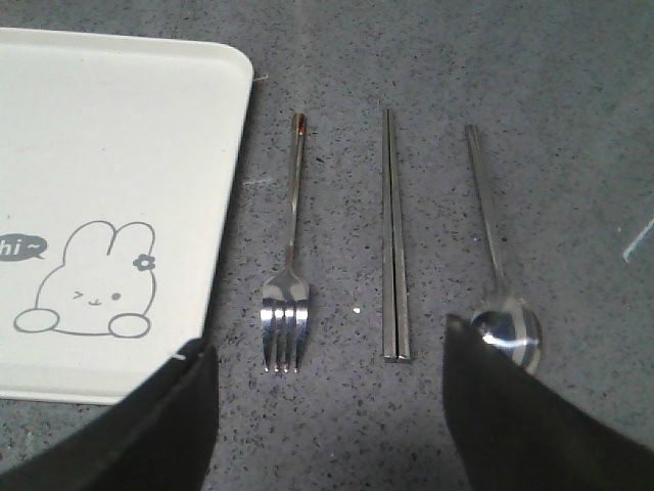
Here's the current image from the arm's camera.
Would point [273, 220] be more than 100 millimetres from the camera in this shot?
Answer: Yes
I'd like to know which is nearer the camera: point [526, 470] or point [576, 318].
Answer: Point [526, 470]
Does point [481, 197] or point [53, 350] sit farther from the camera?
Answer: Point [481, 197]
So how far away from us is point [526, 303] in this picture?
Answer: 275 millimetres
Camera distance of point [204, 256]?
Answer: 280 millimetres
